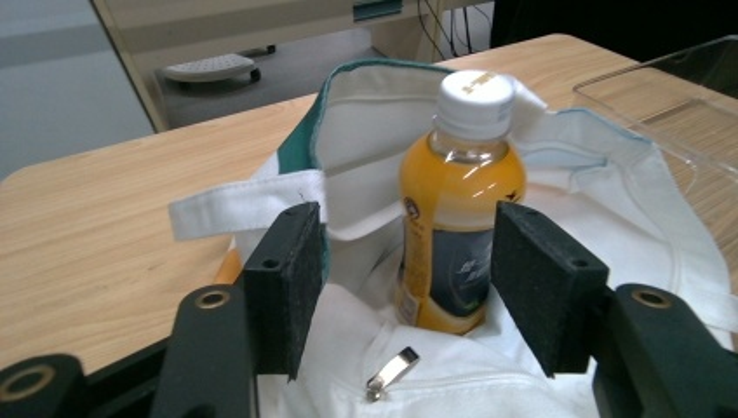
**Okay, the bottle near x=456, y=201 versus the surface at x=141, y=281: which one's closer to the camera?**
the bottle near x=456, y=201

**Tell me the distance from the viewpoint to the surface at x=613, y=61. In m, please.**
around 0.556 m

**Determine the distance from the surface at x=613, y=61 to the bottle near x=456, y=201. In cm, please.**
around 55.4 cm

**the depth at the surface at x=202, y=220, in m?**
around 0.191 m

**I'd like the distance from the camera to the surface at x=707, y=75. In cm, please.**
around 44.4 cm

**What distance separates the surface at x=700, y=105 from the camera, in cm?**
around 45.8 cm

